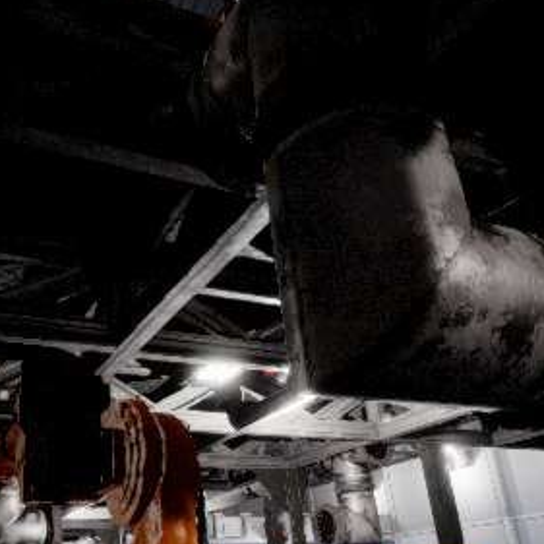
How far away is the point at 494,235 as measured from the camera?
5.11ft

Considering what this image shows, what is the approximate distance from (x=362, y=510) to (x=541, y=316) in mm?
7308

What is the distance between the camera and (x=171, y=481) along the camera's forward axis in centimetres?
187

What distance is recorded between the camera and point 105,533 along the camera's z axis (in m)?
14.8

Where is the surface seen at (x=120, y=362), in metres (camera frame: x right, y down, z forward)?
(-1.13, 0.69, 4.41)

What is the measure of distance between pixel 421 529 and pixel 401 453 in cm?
437

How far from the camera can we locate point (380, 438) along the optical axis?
303 inches

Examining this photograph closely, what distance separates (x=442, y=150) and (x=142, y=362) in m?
5.38

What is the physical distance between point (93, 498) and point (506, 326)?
1376mm

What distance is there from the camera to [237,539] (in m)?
31.2

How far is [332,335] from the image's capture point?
4.42 ft

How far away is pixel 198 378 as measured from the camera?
20.8ft

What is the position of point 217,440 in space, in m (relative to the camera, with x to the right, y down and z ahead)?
(-0.66, 1.98, 7.01)

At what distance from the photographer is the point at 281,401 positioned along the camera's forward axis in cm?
611

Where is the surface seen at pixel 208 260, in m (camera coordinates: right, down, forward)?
(-0.35, -0.04, 3.20)

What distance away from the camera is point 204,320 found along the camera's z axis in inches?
186

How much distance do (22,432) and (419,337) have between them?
1.39 metres
